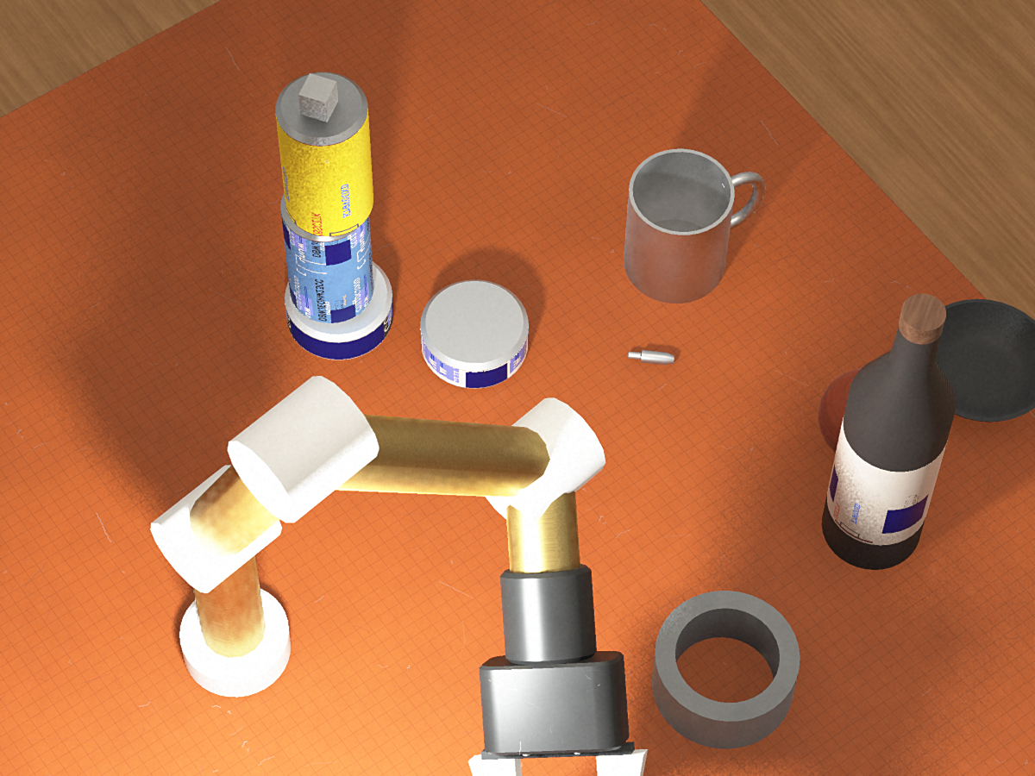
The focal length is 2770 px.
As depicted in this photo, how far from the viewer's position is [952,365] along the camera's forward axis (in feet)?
7.20

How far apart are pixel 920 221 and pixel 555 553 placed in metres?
1.48

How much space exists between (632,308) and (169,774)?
53.2 centimetres

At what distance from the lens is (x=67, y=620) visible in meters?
2.07

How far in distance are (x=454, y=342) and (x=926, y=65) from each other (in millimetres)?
1321

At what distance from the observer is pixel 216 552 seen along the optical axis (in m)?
1.86

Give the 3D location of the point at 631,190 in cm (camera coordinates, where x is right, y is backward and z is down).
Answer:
(8.9, -216.5, -15.4)

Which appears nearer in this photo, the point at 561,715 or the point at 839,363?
the point at 561,715

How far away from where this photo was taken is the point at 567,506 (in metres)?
1.82

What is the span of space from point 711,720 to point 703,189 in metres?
0.46

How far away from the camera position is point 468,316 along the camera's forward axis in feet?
7.14

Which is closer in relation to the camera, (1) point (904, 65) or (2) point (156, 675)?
(2) point (156, 675)

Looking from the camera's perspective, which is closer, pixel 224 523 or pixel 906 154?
pixel 224 523

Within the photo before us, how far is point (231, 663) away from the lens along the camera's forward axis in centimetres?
201.8

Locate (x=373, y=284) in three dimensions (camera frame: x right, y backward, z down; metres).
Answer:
(-0.114, -2.192, -0.082)

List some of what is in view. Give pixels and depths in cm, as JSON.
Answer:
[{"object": "can", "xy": [326, 159], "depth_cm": 198.0}, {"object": "bowl", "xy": [988, 359], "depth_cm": 219.6}]

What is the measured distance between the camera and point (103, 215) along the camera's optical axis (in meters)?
2.27

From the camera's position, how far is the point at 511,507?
5.988 feet
